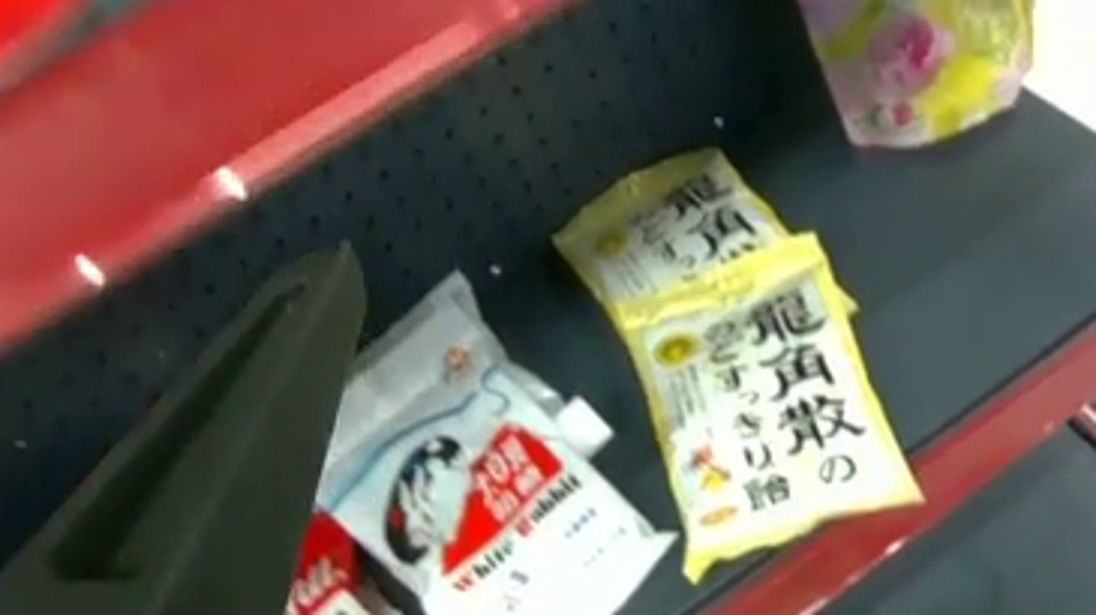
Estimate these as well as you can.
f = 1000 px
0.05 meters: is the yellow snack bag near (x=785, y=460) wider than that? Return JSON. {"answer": true}
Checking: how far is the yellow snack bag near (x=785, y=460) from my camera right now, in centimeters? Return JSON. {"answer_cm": 54}
